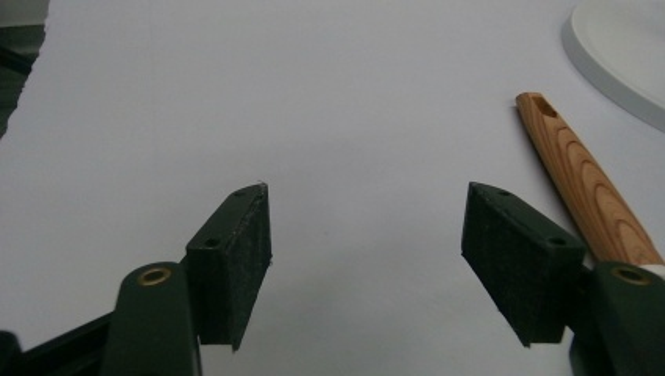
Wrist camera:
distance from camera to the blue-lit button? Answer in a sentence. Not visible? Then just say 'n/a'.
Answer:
n/a
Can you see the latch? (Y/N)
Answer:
N
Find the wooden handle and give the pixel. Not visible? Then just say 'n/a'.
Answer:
[584, 180]
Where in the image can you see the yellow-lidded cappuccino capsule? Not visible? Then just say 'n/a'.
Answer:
n/a
